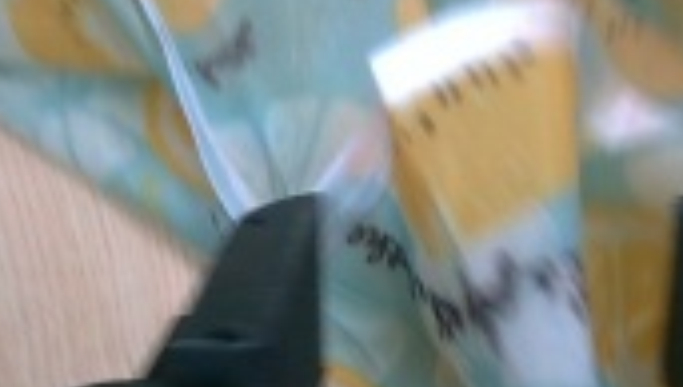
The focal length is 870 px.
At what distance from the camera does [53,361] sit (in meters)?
0.15

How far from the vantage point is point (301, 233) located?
0.10m

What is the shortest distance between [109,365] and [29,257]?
27 mm

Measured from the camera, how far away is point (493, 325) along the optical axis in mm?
93

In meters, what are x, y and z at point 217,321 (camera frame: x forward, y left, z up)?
(0.078, 0.011, -0.011)

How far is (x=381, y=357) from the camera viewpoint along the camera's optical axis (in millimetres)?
120

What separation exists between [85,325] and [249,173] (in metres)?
0.04

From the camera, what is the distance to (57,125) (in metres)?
0.17

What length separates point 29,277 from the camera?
160mm

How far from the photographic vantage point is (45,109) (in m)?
0.17

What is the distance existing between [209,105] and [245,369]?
3.08 inches

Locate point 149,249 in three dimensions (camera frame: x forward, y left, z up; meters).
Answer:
(0.160, 0.034, -0.010)

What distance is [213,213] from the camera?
0.501 ft

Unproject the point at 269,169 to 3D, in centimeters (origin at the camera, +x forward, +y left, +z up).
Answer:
(14.1, 1.1, 0.4)

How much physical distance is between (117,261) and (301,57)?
5.1 centimetres

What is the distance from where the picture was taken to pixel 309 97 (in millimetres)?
141

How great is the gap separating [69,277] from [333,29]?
6.5 cm
